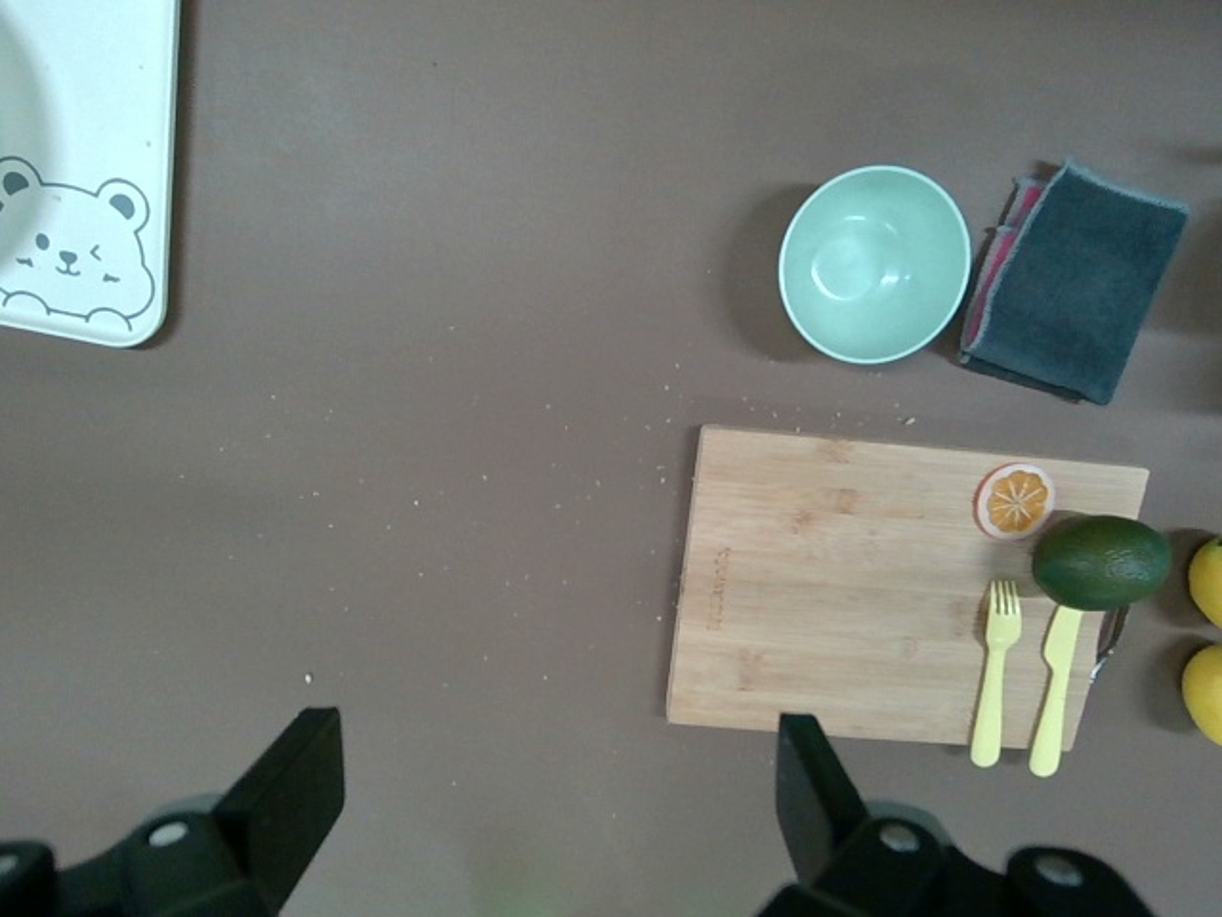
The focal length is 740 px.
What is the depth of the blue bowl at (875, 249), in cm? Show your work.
Actual size: about 11.9 cm
Opposite edges: (875, 167), (875, 362)
Size in pixels = 362 - 167 = 195 px
Depth = focal length * actual size / size in pixels = 740 * 11.9 / 195 = 45.2 cm
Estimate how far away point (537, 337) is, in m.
0.518
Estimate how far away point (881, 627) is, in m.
0.557
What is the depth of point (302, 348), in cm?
52.0
